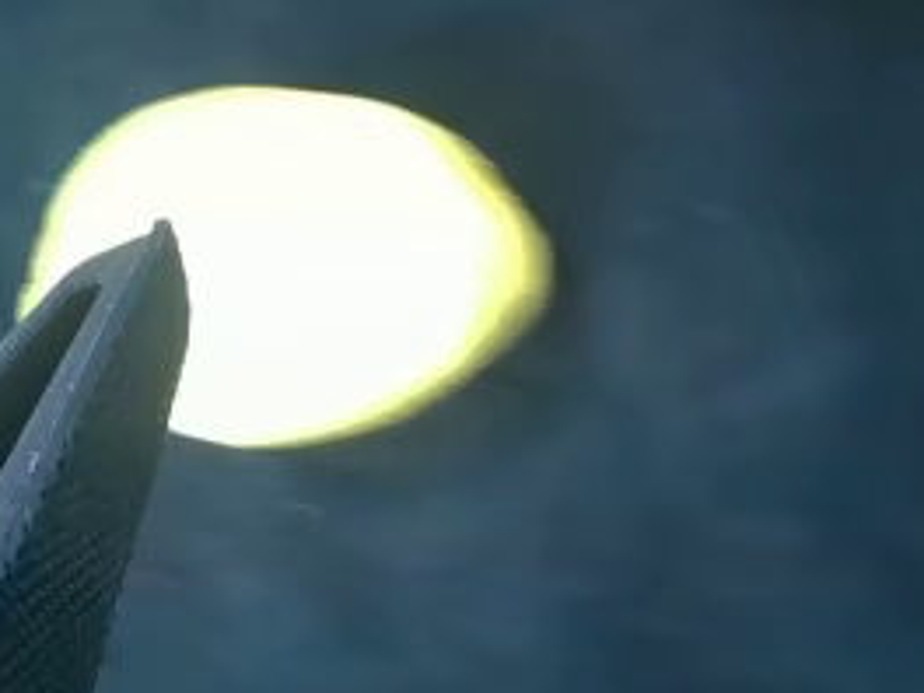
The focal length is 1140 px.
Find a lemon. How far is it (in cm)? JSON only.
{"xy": [295, 264], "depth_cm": 19.0}
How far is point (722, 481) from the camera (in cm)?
23.3
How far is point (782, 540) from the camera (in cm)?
23.2
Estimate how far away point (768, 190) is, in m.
0.226
